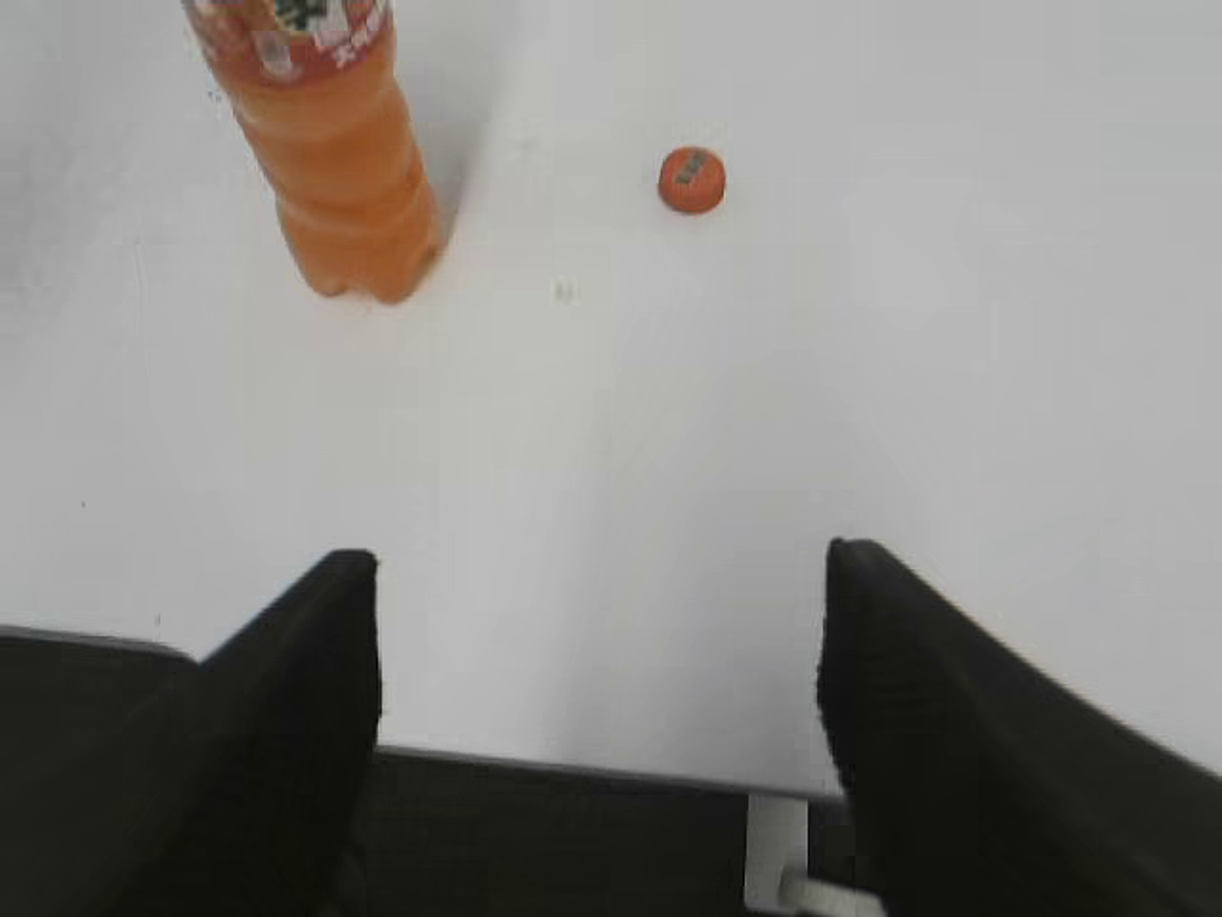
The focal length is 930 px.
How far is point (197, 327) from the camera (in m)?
0.385
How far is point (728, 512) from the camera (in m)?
0.353
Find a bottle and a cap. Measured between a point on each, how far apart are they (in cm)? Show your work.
Bottle: pixel (342, 172), depth ≈ 31.4 cm
Cap: pixel (690, 180), depth ≈ 40.2 cm
Gap in the image plane ≈ 12.5 cm
Depth gap = 40.2 - 31.4 = 8.8 cm
Total distance = √(gap in the image plane² + depth gap²) = √(12.5² + 8.8²) = 15.3 cm
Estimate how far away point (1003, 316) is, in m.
0.399
